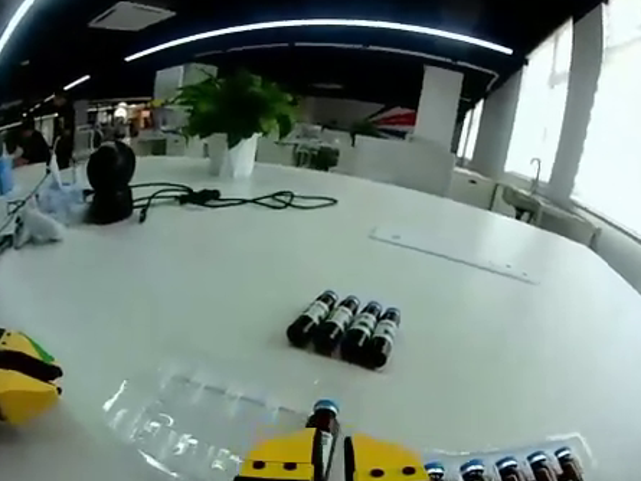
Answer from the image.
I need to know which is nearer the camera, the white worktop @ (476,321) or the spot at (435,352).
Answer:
The spot at (435,352)
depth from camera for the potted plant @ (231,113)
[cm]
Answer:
About 73.1 centimetres
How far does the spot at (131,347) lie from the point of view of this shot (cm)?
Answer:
About 19.5 centimetres
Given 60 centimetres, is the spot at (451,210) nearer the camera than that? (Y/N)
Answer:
N
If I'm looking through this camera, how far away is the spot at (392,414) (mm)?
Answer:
About 170 millimetres
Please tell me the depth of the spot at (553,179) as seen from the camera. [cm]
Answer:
About 205.6 centimetres
